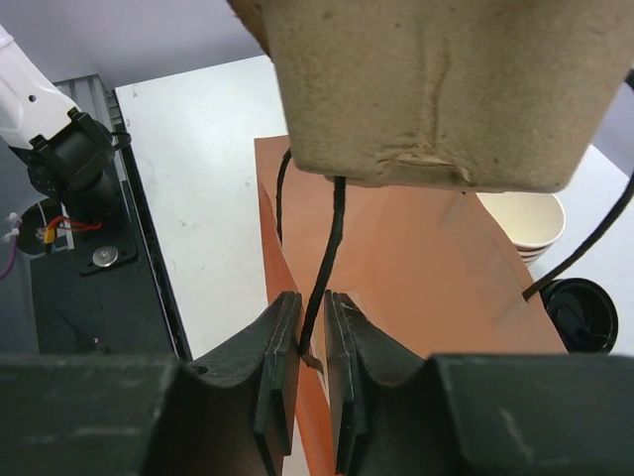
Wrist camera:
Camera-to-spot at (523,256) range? 377 millimeters
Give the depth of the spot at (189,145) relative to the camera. 598 millimeters
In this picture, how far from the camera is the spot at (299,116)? 88 millimeters
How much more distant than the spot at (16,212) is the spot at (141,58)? 162 millimeters
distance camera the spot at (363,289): 452 millimeters
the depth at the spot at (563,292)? 405 millimeters
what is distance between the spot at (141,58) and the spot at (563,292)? 728 millimeters
